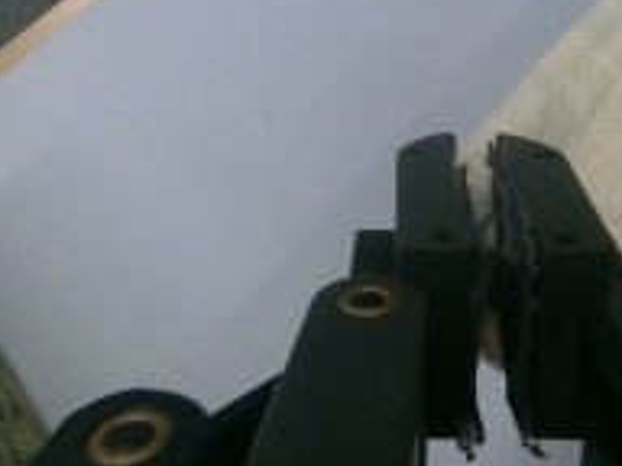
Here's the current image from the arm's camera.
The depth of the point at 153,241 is 29.3 cm.
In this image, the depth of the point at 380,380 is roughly 6.6 cm.
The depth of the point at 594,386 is 7.9 cm.
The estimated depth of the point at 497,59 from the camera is 27.4 cm.
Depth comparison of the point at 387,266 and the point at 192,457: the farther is the point at 387,266.
